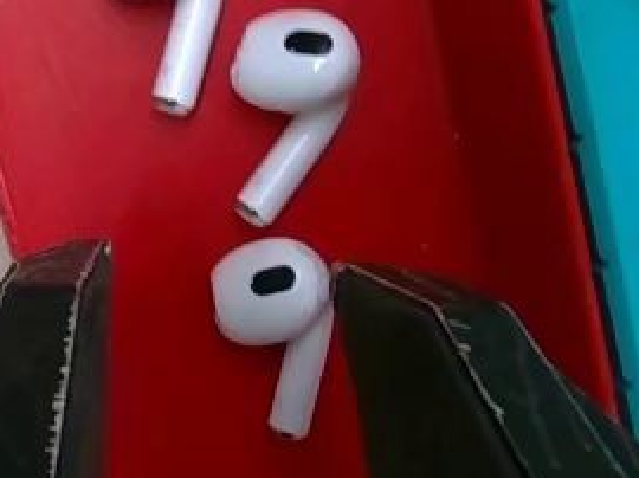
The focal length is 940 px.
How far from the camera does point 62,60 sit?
13.2cm

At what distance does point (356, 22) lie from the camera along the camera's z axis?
0.463 ft

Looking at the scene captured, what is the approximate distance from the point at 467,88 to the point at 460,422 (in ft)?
0.25

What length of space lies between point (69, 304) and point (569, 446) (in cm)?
4.0

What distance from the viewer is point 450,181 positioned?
0.484ft

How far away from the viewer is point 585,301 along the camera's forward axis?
12.2 centimetres

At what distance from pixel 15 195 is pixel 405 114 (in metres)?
0.06

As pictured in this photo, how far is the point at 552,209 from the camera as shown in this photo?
125mm

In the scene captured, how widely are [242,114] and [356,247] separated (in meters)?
0.03

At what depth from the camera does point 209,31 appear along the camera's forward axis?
13.2 centimetres

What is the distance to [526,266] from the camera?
0.14m

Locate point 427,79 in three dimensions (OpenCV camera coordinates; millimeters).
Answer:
(16, -24, 145)

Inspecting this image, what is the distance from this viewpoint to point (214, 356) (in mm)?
143

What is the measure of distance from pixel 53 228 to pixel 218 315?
2.8 cm

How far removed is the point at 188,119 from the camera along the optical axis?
0.14 metres

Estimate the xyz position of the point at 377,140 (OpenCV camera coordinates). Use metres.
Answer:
(0.008, -0.015, 0.144)

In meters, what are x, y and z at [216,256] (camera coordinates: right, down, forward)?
(-0.016, 0.003, 0.141)

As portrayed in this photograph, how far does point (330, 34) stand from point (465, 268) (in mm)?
44
